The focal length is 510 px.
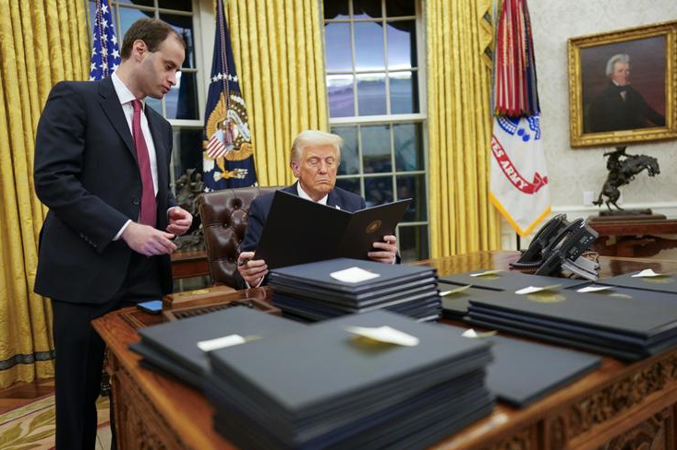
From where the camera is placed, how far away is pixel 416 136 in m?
5.05

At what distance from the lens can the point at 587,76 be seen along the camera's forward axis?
4662 mm

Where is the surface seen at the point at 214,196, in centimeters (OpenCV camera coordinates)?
(-62, -14, 256)

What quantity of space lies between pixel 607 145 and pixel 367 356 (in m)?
4.77

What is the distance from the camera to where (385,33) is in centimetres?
498

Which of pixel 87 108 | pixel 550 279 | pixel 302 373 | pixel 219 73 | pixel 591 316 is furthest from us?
pixel 219 73

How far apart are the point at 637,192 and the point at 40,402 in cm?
492

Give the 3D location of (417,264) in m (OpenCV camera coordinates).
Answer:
(0.33, 0.16, 2.11)

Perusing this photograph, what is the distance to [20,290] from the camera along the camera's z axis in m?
3.30

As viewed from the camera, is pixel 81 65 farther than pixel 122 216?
Yes

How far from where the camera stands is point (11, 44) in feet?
10.6

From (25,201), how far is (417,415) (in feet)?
11.3

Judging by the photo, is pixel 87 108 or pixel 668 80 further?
pixel 668 80

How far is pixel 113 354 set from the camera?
4.16ft

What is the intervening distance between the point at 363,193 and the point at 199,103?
174 centimetres

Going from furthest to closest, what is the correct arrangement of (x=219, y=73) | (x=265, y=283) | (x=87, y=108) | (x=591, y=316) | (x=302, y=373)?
1. (x=219, y=73)
2. (x=265, y=283)
3. (x=87, y=108)
4. (x=591, y=316)
5. (x=302, y=373)

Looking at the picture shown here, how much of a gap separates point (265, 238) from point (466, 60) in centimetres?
376

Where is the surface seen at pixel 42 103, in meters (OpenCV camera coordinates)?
(-1.99, -0.81, 3.39)

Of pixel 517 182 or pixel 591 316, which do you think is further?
pixel 517 182

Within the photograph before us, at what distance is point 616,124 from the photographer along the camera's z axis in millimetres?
4614

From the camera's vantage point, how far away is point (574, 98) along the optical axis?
469cm

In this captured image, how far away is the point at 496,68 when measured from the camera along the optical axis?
449 cm

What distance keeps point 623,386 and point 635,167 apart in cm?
397
